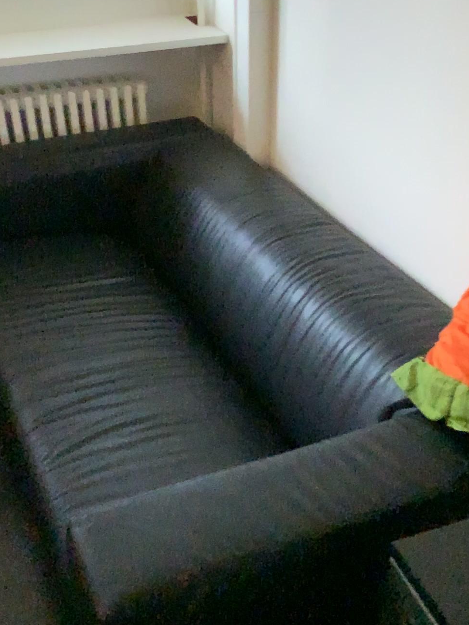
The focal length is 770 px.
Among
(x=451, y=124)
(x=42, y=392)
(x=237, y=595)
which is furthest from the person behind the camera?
(x=42, y=392)

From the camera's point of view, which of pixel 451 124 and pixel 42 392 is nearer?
pixel 451 124

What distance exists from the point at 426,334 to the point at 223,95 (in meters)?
1.52

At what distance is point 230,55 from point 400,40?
2.94 feet

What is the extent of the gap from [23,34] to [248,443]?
1.65 meters

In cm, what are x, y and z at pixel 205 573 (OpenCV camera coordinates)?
(-4, 35, 101)

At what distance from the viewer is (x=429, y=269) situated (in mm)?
1641

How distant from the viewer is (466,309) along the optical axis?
1292 mm

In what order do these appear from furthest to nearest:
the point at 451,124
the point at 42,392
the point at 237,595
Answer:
the point at 42,392, the point at 451,124, the point at 237,595

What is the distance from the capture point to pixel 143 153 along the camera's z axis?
2406 millimetres

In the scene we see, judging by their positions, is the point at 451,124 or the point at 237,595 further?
the point at 451,124

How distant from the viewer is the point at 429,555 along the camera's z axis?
0.71 metres

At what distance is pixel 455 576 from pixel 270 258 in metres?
1.18

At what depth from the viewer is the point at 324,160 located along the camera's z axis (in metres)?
2.03

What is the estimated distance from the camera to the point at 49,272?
2.17m

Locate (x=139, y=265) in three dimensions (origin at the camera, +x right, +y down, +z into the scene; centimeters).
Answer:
(-28, -14, 226)

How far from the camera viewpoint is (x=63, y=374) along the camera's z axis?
68.9 inches

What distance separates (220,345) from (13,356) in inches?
19.7

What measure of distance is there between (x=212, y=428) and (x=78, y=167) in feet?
3.55

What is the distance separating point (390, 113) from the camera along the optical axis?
5.54 feet

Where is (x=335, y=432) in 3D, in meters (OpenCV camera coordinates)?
(0.20, 0.23, 1.49)

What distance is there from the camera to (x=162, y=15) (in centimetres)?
268
